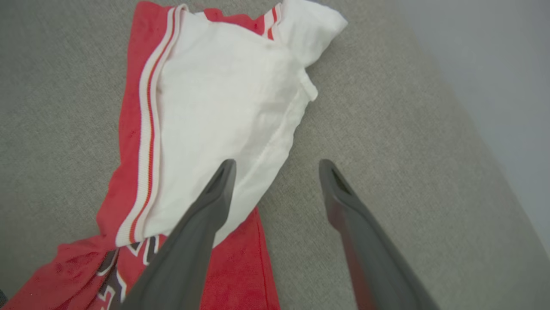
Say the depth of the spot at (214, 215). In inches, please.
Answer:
3.2 in
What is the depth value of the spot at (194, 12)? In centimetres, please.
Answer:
18.5 cm
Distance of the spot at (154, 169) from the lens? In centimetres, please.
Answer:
13.3 cm
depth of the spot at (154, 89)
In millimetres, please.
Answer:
137 mm
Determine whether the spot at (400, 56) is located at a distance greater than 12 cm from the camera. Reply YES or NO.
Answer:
YES
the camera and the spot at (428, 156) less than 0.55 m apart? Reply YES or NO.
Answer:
YES
